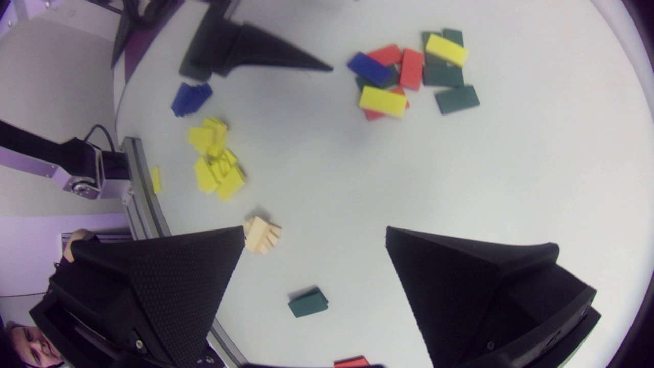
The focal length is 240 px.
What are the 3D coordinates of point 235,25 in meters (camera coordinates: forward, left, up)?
(0.112, 0.049, 0.087)

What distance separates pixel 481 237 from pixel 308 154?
0.194m

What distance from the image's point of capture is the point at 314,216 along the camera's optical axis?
0.771 feet

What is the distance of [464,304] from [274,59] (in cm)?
15.4

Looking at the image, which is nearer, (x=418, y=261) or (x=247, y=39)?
(x=418, y=261)

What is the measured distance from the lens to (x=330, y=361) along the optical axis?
0.727ft

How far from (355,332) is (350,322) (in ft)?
0.054

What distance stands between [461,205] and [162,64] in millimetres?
535

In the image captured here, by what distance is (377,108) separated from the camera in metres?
0.205

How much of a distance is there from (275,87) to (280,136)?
60 mm

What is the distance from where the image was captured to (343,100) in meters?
0.228

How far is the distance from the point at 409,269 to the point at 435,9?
0.268 metres

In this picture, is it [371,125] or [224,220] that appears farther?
[224,220]

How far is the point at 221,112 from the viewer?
0.931 ft

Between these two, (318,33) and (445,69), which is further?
(318,33)

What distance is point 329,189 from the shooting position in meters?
0.231

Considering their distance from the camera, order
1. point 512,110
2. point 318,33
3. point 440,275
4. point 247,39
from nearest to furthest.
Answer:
point 440,275 → point 247,39 → point 512,110 → point 318,33

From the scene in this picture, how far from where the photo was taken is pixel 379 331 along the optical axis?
0.205 m

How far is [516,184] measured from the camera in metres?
0.166

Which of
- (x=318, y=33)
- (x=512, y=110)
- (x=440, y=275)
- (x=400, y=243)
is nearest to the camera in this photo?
(x=440, y=275)

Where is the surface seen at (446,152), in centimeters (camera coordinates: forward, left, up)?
(19.3, -11.9, 1.9)

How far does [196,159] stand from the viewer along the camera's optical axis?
29.6 centimetres

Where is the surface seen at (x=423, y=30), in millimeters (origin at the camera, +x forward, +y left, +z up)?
(199, -114, 153)
